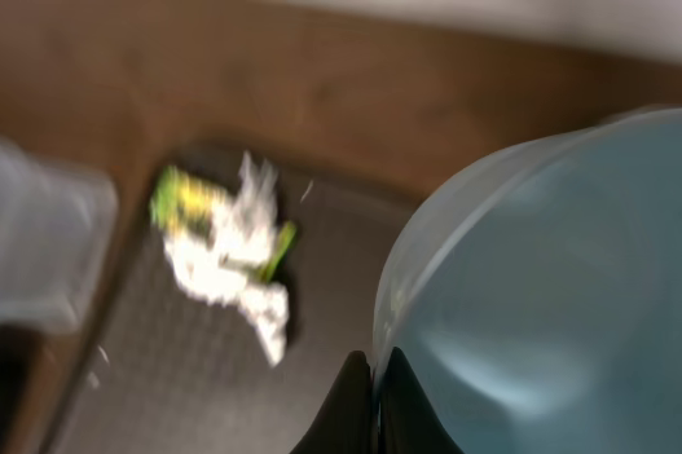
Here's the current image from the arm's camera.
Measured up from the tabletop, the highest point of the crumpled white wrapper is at 36 mm.
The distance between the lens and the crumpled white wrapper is 353 mm.
